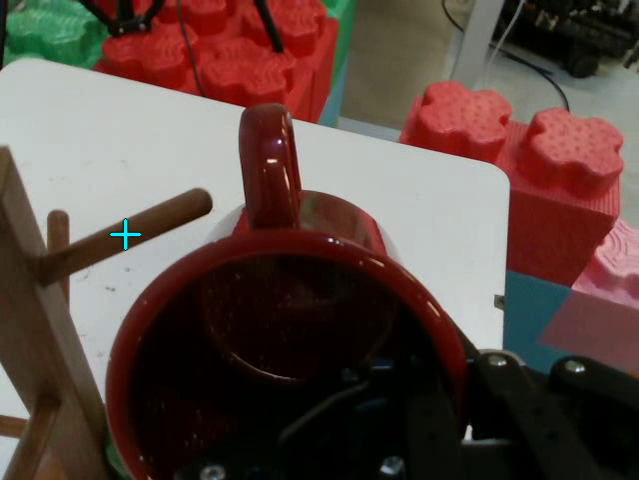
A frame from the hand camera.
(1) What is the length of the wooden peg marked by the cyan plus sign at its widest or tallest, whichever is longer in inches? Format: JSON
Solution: {"estimate_in": 2.6}
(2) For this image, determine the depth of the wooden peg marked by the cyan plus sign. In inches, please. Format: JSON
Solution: {"estimate_in": 7.9}
